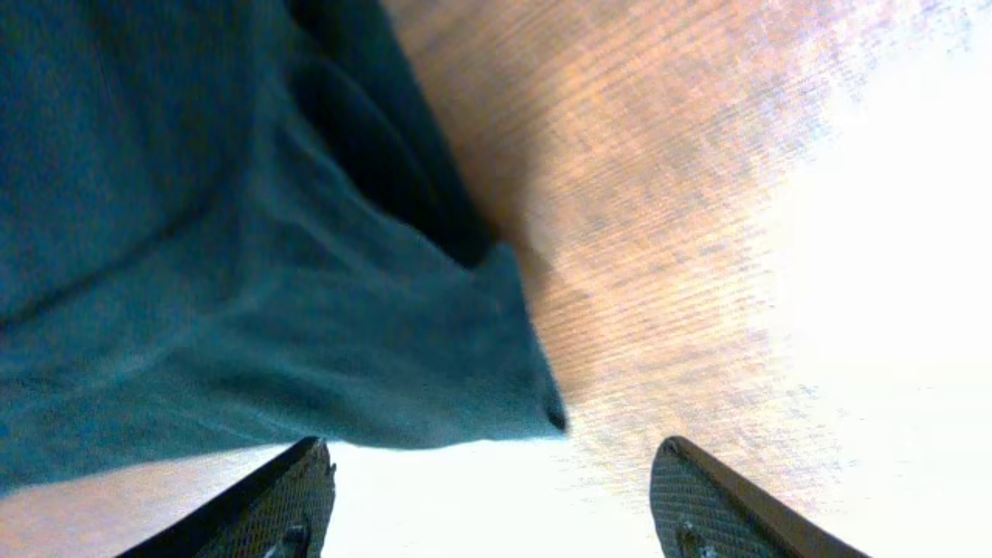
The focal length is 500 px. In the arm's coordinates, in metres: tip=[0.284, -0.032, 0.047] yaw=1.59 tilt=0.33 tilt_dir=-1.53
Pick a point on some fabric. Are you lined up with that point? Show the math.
Fabric: at (259, 278)
Where the gripper would land: (558, 314)
Gap right in the picture ~ -0.100 m
Gap up in the picture ~ 0.000 m
Picture right, in the arm's axes = (cos(yaw), sin(yaw)) = (cos(1.59), sin(1.59)) = (-0.019, 1.000)
Picture up, in the arm's axes = (-sin(yaw), cos(yaw)) = (-1.000, -0.019)
Move = gap right * picture right + gap up * picture up = -0.100 * (-0.019, 1.000) + 0.000 * (-1.000, -0.019) = (0.002, -0.100) m
Target = tip + move = (0.284, -0.032) + (0.002, -0.100) = (0.286, -0.132) m
Length of the move = sqrt(0.002**2 + (-0.100)**2) = 0.100 m
Lined up (within 0.02 m)? 0.100 >= 0.02, so no
